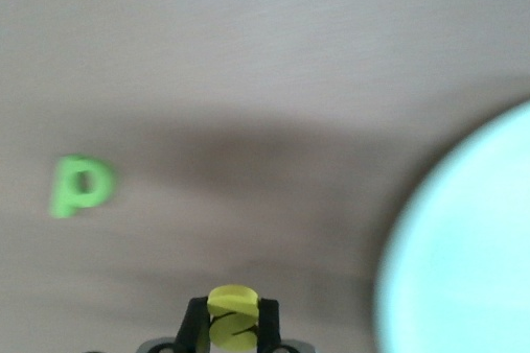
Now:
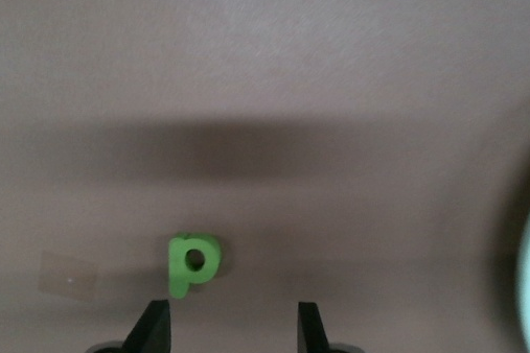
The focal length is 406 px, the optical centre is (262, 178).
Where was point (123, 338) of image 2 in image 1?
[0, 249]
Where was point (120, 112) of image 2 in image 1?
[39, 16]
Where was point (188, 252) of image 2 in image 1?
[79, 173]
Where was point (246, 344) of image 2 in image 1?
[121, 281]
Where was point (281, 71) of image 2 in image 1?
[206, 12]
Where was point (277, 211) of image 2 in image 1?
[176, 153]
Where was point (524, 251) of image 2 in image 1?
[398, 240]
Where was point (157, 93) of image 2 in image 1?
[79, 6]
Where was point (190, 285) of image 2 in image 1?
[75, 209]
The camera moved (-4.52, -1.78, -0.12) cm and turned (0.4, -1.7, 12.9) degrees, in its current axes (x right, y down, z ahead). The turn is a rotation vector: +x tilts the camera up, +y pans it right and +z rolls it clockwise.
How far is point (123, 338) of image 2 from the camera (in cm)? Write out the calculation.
Same point in image 1: (0, 249)
Lens distortion: small
Corrected for the turn = (0, 249) rotated by (-0.4, 1.7, -12.9) degrees = (38, 305)
Parallax in x = 38 - 123 = -85 px
Pixels from centre = 38 - 262 = -224 px
Depth = (focal length · move right - pixels from centre · move ahead) / parallax = (406 · (-4.52) - (-224) · (-0.12)) / (-85) = (-1835.12 - 26.88) / (-85) = -1862 / (-85) = 21.9 cm
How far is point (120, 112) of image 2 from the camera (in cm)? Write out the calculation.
Same point in image 1: (39, 16)
Lens distortion: small
Corrected for the turn = (39, 16) rotated by (-0.4, 1.7, -12.9) degrees = (25, 73)
Parallax in x = 25 - 120 = -95 px
Pixels from centre = 25 - 262 = -237 px
Depth = (focal length · move right - pixels from centre · move ahead) / parallax = (406 · (-4.52) - (-237) · (-0.12)) / (-95) = (-1835.12 - 28.44) / (-95) = -1863.56 / (-95) = 19.6 cm
